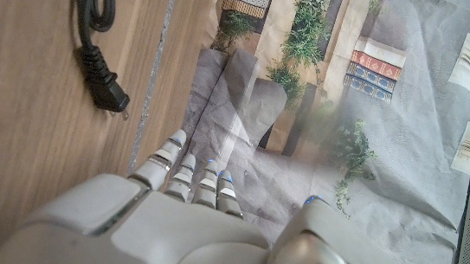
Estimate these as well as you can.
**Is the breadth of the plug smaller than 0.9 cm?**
no

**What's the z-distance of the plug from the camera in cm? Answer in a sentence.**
It's roughly 15.9 cm from the lens.

